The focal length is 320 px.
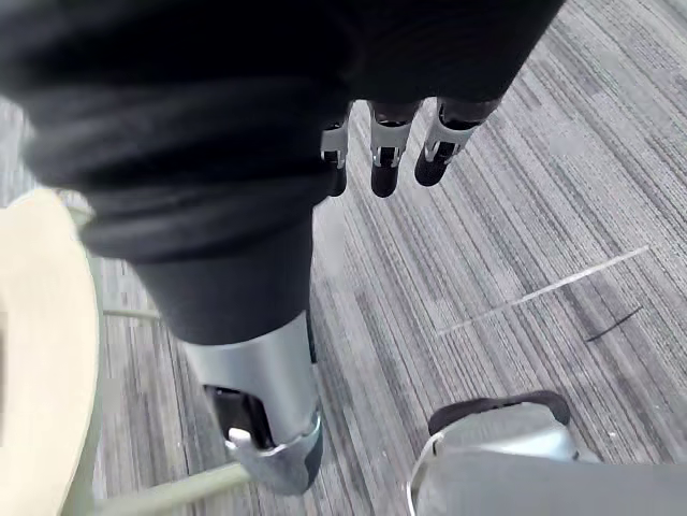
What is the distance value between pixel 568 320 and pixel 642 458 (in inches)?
7.62

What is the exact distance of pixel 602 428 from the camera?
446 millimetres

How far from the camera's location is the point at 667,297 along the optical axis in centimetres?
45.5

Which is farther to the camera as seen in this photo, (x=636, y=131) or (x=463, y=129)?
(x=636, y=131)

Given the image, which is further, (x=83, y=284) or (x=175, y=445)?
(x=175, y=445)

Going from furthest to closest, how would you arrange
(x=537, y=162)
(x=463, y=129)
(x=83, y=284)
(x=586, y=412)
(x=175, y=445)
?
(x=175, y=445), (x=537, y=162), (x=586, y=412), (x=83, y=284), (x=463, y=129)

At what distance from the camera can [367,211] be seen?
671 millimetres

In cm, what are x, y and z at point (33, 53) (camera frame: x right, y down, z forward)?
(-3.4, -2.4, 3.6)

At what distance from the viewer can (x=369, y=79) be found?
6.9 centimetres

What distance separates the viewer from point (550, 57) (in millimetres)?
585

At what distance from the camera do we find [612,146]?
20.52 inches

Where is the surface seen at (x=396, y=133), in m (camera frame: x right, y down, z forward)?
(0.027, -0.059, 0.143)

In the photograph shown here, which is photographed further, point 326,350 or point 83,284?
point 326,350

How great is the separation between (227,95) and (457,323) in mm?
578

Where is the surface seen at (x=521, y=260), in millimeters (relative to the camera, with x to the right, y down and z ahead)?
(310, -14, 543)

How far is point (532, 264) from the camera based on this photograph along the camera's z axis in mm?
535

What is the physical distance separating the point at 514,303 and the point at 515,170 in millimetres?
235

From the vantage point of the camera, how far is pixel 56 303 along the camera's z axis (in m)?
0.30

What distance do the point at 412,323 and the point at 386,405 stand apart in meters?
0.15

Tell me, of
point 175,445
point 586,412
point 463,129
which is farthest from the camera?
point 175,445

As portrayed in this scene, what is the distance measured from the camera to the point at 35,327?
308 millimetres

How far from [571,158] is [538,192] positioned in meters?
0.07

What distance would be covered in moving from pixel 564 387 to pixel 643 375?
0.10 m
